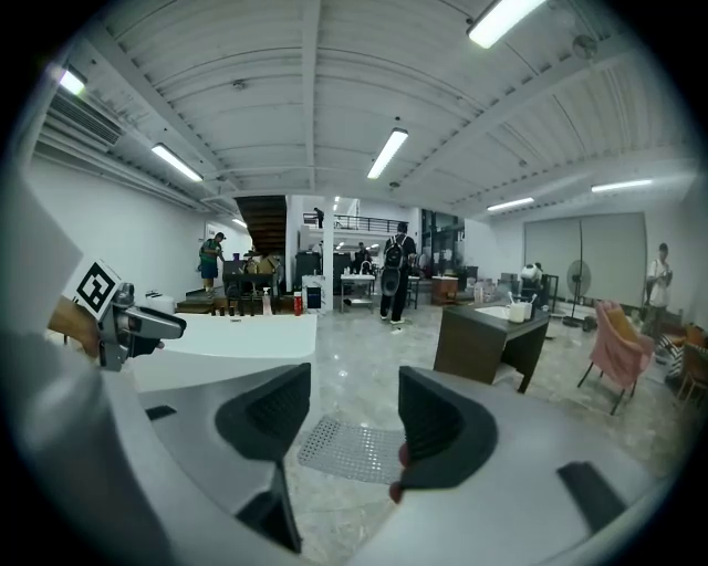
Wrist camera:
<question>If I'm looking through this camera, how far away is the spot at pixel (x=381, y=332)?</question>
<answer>2.56 metres.</answer>
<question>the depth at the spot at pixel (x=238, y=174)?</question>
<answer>2.64 metres.</answer>
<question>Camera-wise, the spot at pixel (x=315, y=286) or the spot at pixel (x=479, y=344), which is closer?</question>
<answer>The spot at pixel (x=479, y=344).</answer>
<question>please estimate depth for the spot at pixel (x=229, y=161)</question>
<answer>2.18 metres.</answer>
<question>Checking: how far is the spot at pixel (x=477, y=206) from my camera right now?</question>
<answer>3.65 metres.</answer>
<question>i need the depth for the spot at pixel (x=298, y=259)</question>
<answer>3.69 metres.</answer>
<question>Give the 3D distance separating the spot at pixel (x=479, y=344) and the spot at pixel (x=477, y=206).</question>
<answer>4.61 metres.</answer>
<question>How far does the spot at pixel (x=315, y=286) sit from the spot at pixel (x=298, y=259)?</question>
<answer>0.97 metres.</answer>
